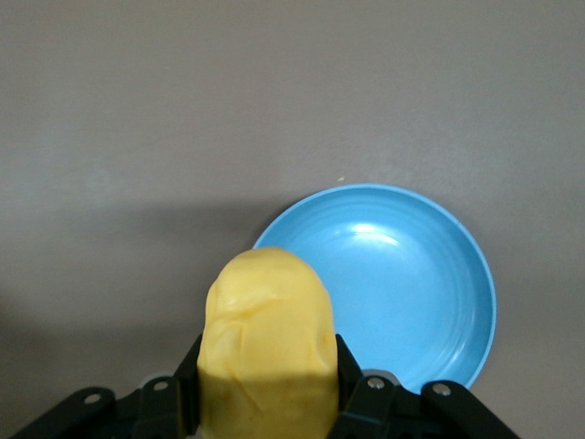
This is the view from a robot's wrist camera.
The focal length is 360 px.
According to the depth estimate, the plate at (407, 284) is 11.0 inches from the camera.
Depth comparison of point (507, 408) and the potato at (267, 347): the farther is point (507, 408).
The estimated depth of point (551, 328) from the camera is 11.0 inches.
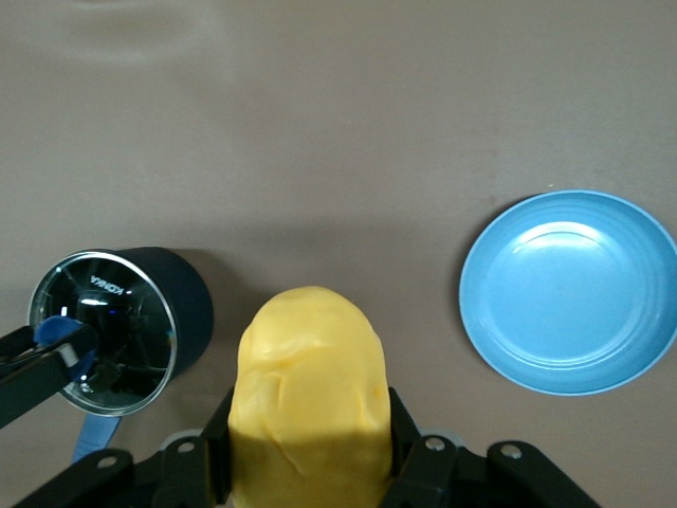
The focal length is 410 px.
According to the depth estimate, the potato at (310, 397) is 4.7 inches from the camera.
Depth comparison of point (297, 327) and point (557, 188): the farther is point (557, 188).
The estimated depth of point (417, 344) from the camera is 17.2 inches.
